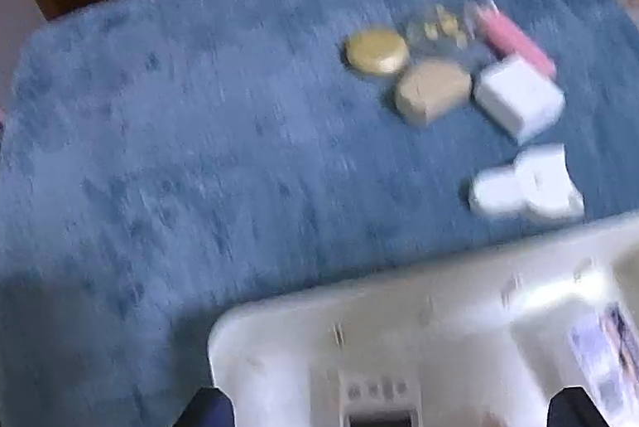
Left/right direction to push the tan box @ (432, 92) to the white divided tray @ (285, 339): left.
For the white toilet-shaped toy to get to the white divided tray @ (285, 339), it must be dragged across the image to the left.
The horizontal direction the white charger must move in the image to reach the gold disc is left.
